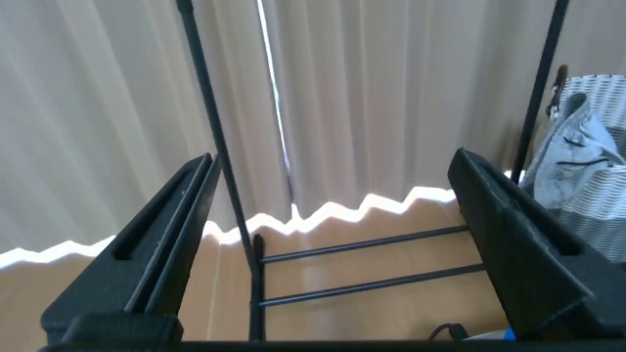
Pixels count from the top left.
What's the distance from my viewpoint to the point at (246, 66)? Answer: 88.2 cm
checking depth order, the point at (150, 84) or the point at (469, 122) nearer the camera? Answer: the point at (150, 84)
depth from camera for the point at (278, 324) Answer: 81.4 cm
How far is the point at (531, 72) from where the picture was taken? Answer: 97.2 cm
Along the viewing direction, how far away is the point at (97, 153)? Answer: 94.7 cm
